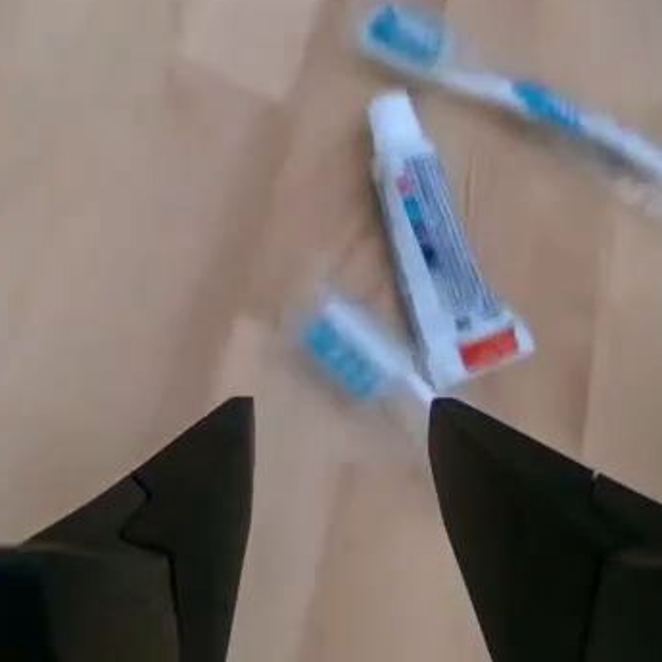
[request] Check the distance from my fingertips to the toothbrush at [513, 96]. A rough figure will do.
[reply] 20 cm.
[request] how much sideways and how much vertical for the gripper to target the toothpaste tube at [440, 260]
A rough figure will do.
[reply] You'd go 4 cm to the right and 0 cm up.
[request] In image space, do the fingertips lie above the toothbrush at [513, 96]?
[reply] No.
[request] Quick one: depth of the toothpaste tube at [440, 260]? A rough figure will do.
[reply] Roughly 22 cm from the viewpoint.
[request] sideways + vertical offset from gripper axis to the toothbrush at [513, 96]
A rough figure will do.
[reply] The in-plane displacement from the gripper axis to the toothbrush at [513, 96] amounts to 8 cm to the right and 6 cm up.
